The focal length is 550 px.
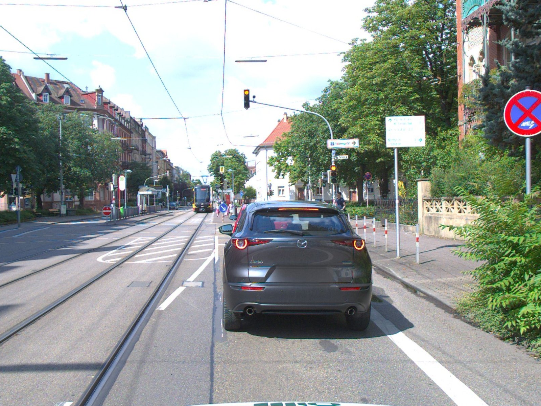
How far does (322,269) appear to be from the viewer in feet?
20.0

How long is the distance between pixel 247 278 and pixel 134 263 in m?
8.37

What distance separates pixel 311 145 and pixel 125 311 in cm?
3928

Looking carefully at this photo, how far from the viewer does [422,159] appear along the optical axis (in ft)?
70.2

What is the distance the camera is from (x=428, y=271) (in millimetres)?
11833

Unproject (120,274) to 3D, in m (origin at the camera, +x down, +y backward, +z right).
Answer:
(1.45, -11.54, -3.18)

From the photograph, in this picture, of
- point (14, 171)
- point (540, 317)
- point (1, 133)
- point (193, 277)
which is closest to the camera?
point (540, 317)

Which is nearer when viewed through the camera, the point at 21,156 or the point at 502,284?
the point at 502,284

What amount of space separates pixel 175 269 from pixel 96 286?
2515mm

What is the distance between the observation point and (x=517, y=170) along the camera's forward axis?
15.3 m

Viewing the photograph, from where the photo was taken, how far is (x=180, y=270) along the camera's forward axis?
1207 cm

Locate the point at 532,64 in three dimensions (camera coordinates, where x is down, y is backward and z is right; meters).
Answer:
(-2.67, -11.02, 5.29)

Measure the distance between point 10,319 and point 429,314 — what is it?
225 inches

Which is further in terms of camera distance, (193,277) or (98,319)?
(193,277)

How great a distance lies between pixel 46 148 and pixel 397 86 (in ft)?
116

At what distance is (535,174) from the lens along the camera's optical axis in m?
14.8

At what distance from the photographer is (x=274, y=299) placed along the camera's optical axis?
605 centimetres

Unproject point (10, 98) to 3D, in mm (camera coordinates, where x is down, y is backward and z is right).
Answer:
(-8379, -46016, -21999)

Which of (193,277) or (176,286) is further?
(193,277)

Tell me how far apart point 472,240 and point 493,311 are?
0.90 meters

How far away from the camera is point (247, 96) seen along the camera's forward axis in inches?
1002

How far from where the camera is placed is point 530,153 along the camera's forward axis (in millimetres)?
13641

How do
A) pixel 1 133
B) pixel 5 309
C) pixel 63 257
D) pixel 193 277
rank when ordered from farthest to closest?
pixel 1 133, pixel 63 257, pixel 193 277, pixel 5 309
